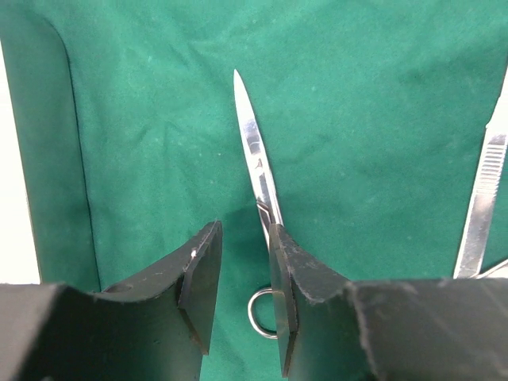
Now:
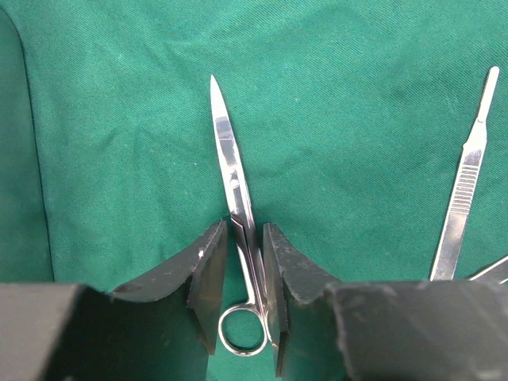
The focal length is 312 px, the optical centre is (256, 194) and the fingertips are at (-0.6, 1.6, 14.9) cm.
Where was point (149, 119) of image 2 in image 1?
[176, 114]
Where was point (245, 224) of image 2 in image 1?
[271, 210]
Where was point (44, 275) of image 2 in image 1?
[87, 259]
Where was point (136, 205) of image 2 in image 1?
[167, 195]
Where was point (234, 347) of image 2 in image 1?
[262, 329]
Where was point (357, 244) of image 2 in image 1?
[378, 228]
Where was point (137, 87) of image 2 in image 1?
[165, 86]
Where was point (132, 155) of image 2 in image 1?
[162, 148]
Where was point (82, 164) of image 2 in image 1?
[119, 159]
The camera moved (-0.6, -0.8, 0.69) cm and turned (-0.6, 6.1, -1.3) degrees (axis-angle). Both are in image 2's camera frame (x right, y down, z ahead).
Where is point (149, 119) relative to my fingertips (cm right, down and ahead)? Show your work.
Match in image 1: (176, 114)
Lens distortion: small
With the camera's turn undone = (176, 114) rotated by (0.6, -6.1, 1.3) degrees = (141, 105)
Disparity in y = 105 − 119 = -14 px
Pixels from centre = 105 − 194 = -89 px
Depth = (focal length × move down − pixels from centre × move ahead) / disparity = (312 × (-0.8) − (-89) × 0.69) / (-14) = (-249.6 − (-61.41)) / (-14) = -188.19 / (-14) = 13.4 cm
Right of the camera = (x − centre x) × depth / focal length = (149 − 256) × 13.4 / 312 = -4.6 cm
Down from the camera = (y − centre y) × depth / focal length = (119 − 194) × 13.4 / 312 = -3.2 cm
Offset = (right, down, depth) − fingertips = (-4.6, -3.2, 13.4) − (-0.6, 1.6, 14.9) = (-4.0, -4.8, -1.5) cm
Between the fingers? no
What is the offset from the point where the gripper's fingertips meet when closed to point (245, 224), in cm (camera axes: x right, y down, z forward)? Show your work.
Match in image 1: (271, 210)
Lens distortion: small
With the camera's turn undone = (271, 210) rotated by (0.6, -6.1, 1.3) degrees = (237, 207)
Disparity in y = 207 − 224 = -17 px
Pixels from centre = 207 − 194 = 13 px
Depth = (focal length × move down − pixels from centre × move ahead) / disparity = (312 × (-0.8) − 13 × 0.69) / (-17) = (-249.6 − 8.97) / (-17) = -258.57 / (-17) = 15.2 cm
Right of the camera = (x − centre x) × depth / focal length = (245 − 256) × 15.2 / 312 = -0.5 cm
Down from the camera = (y − centre y) × depth / focal length = (224 − 194) × 15.2 / 312 = 1.5 cm
Offset = (right, down, depth) − fingertips = (-0.5, 1.5, 15.2) − (-0.6, 1.6, 14.9) = (0.1, -0.1, 0.3) cm
Between the fingers? yes
